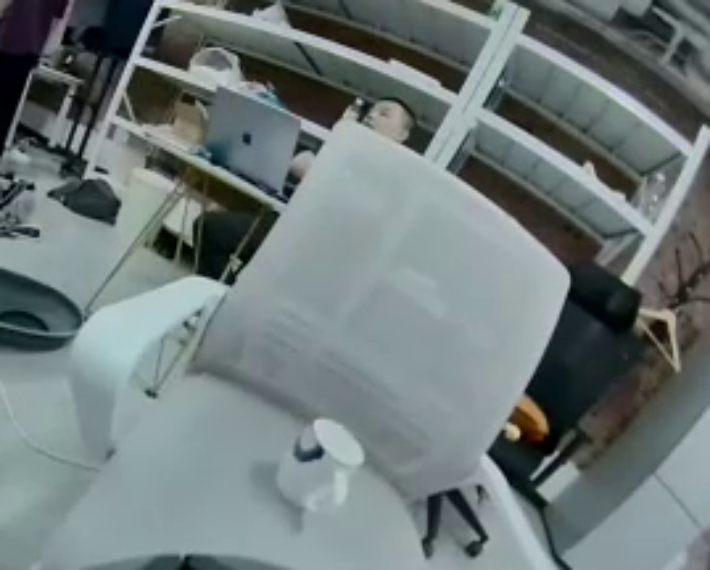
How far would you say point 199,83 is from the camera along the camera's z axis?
210.8cm

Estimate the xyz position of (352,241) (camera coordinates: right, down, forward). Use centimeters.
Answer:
(-0.3, -6.2, 59.8)

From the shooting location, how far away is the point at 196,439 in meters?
0.424

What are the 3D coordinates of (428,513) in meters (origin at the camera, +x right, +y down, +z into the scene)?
(0.294, 0.738, 1.279)

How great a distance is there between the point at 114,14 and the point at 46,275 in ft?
8.225

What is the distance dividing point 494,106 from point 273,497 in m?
2.556

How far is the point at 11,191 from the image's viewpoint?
136.6 centimetres

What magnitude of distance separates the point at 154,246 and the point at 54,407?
161.2 cm

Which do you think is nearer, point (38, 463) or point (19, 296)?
point (38, 463)

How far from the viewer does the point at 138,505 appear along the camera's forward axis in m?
0.291

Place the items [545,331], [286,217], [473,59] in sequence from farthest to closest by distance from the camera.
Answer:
[473,59]
[545,331]
[286,217]

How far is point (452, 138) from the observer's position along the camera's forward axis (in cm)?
187.9

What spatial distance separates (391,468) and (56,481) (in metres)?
0.650

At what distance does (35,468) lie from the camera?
1.798 ft

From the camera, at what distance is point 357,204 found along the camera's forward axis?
0.603 m

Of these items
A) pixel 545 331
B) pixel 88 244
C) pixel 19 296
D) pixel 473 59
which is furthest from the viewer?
pixel 473 59

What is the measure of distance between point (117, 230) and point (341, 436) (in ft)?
6.906

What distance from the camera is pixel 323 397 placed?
63.2 centimetres

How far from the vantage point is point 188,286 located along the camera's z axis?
47.3cm

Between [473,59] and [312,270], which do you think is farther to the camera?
[473,59]

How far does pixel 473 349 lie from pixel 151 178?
198.9 cm

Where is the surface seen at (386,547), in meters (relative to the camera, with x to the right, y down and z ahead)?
(0.065, 0.333, 0.477)

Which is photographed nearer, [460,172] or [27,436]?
[27,436]
